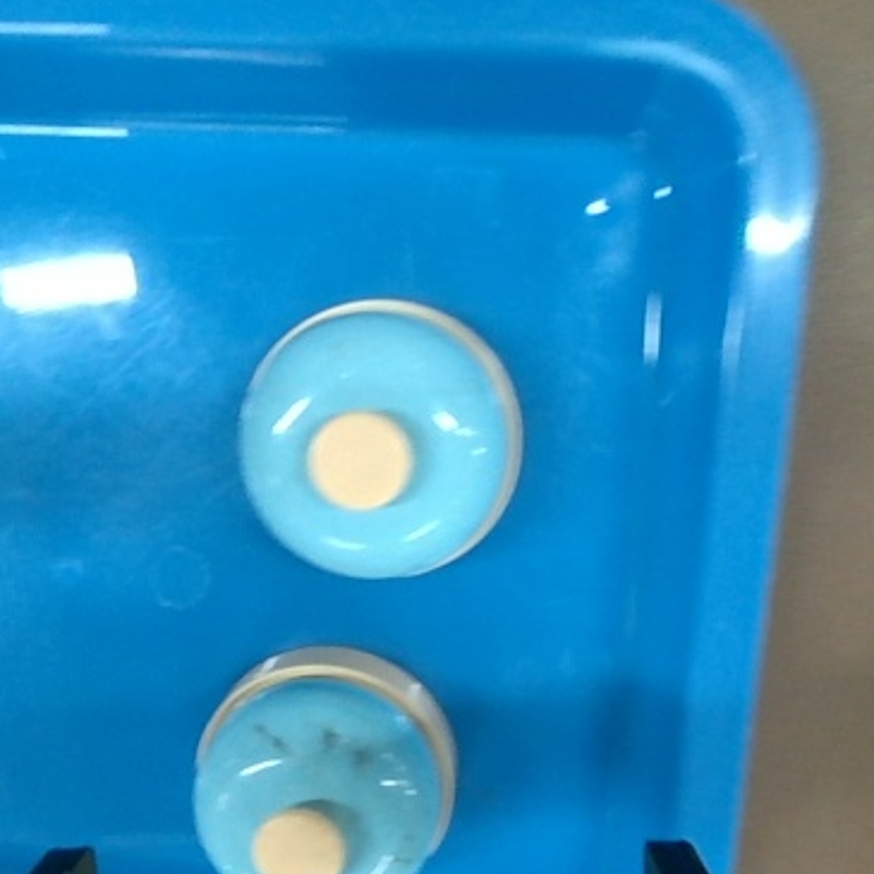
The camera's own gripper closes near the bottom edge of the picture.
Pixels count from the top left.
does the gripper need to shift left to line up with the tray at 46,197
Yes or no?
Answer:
Yes.
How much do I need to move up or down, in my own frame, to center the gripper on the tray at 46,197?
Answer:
130 millimeters up.
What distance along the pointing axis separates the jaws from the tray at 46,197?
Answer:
71 millimeters.
